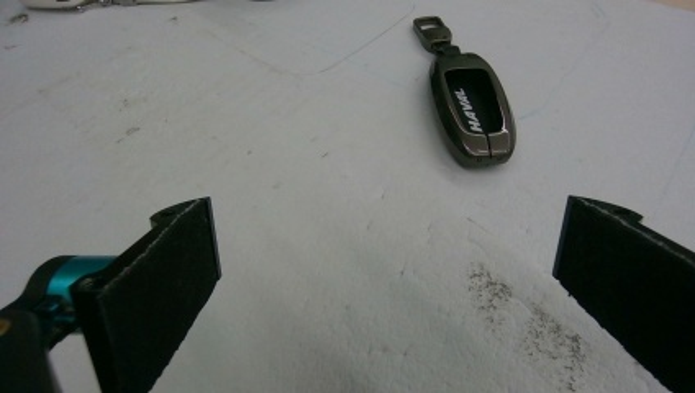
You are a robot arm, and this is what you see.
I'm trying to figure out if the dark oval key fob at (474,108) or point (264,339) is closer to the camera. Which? Looks like point (264,339).
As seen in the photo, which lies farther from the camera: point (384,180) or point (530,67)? Point (530,67) is farther.
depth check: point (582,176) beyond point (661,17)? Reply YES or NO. NO
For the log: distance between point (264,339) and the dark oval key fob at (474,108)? I'd say 6.2 inches.
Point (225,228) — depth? The depth is 6.8 inches.
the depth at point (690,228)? It's 6.2 inches away.
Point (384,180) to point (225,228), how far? Best guess: 3.3 inches.
